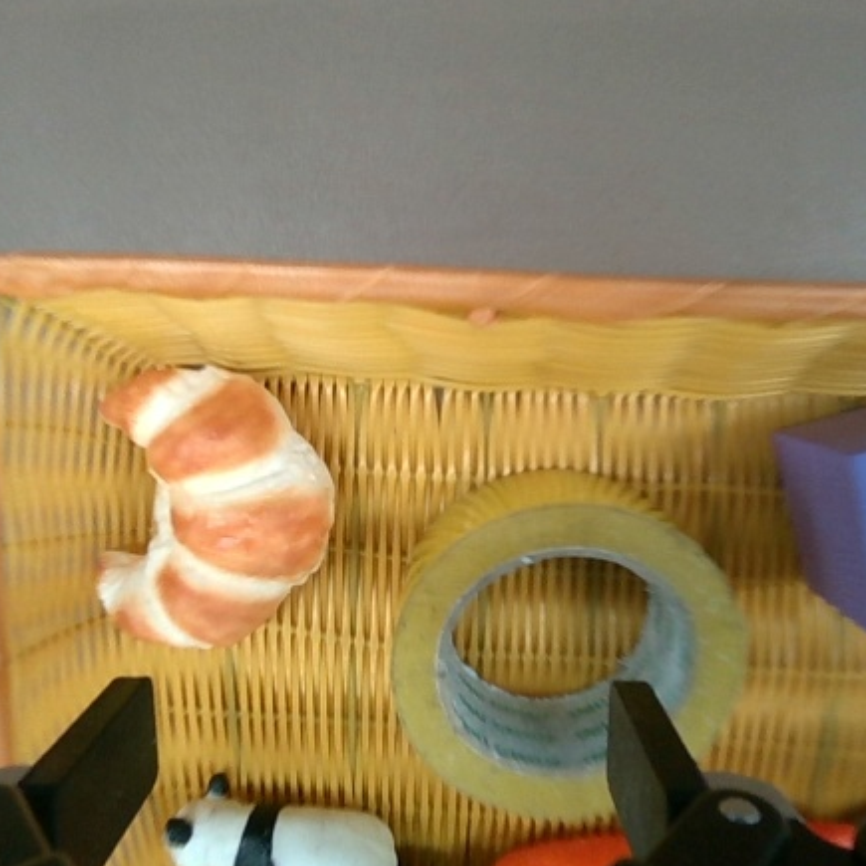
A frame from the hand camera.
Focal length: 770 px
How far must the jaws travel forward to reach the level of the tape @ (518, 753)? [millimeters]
96 mm
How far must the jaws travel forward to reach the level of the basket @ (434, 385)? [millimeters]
125 mm
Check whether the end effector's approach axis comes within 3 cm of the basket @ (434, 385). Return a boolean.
false
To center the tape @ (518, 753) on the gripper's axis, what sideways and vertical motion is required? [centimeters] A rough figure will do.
right 4 cm / down 6 cm
